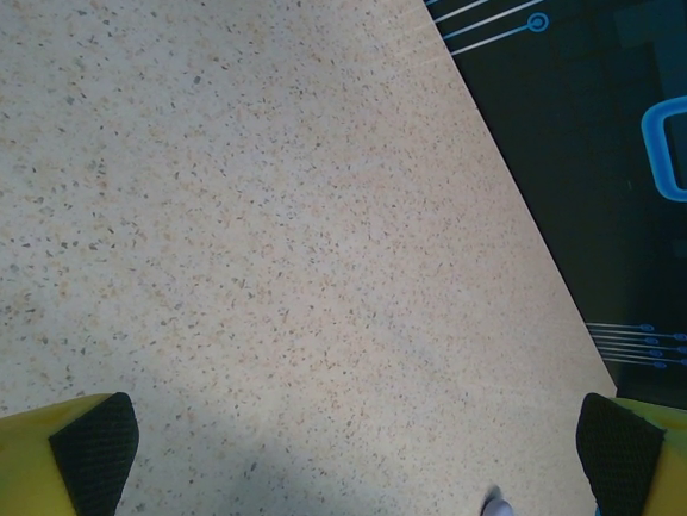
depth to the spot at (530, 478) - 22.8 in
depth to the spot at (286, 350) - 12.1 in
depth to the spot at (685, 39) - 14.2 in
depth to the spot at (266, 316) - 11.7 in
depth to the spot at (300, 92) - 12.5 in
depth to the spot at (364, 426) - 14.2 in
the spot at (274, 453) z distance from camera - 11.8 in
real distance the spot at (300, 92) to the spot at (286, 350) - 6.9 in
